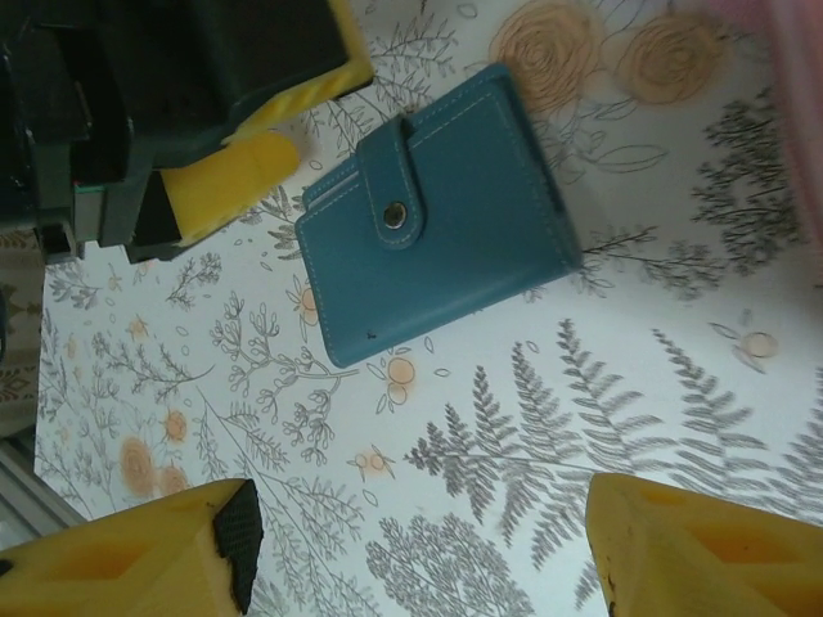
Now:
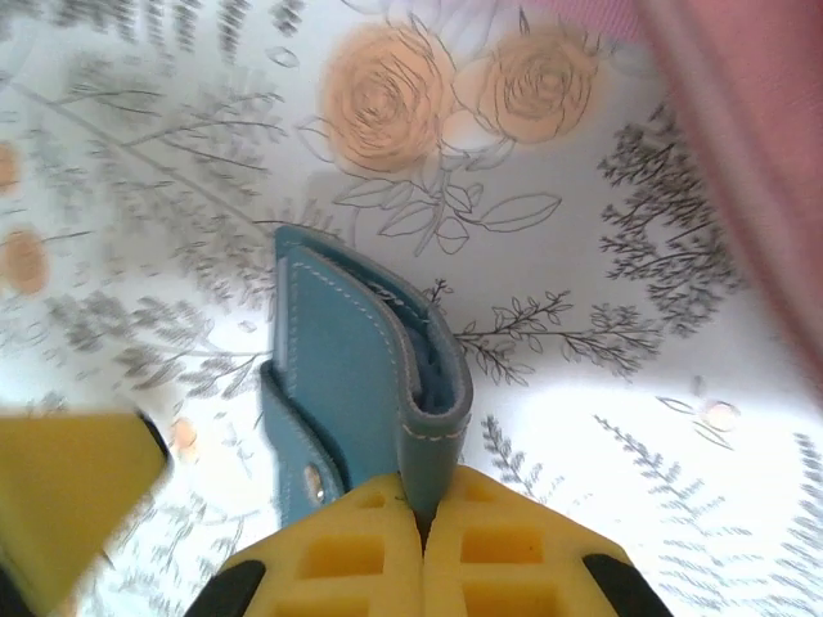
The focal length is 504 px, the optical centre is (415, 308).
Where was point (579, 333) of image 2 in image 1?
[657, 261]
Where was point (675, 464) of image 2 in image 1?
[712, 378]
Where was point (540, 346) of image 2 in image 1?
[623, 267]
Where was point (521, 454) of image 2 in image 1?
[587, 353]
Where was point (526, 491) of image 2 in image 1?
[583, 383]
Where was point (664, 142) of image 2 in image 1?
[764, 116]
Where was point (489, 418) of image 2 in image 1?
[566, 320]
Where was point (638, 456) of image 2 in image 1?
[682, 368]
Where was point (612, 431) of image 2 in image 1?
[665, 344]
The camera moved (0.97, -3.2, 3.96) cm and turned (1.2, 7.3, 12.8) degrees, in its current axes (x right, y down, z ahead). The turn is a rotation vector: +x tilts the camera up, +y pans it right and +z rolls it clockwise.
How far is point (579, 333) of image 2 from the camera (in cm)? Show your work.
Same point in image 1: (657, 261)
Lens distortion: small
Without the rotation = (657, 261) rotated by (-1.2, -7.3, -12.8) degrees = (568, 231)
Parallax in y = 231 - 333 = -102 px
Pixels from centre = 231 - 308 = -77 px
Depth = (focal length * move down - pixels from centre * move ahead) / parallax = (504 * (-3.2) - (-77) * 3.96) / (-102) = (-1612.8 - (-304.92)) / (-102) = -1307.88 / (-102) = 12.8 cm
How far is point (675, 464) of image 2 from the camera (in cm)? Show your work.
Same point in image 1: (712, 378)
Lens distortion: small
Without the rotation = (712, 378) rotated by (-1.2, -7.3, -12.8) degrees = (640, 327)
Parallax in y = 327 - 464 = -137 px
Pixels from centre = 327 - 308 = 19 px
Depth = (focal length * move down - pixels from centre * move ahead) / parallax = (504 * (-3.2) - 19 * 3.96) / (-137) = (-1612.8 - 75.24) / (-137) = -1688.04 / (-137) = 12.3 cm
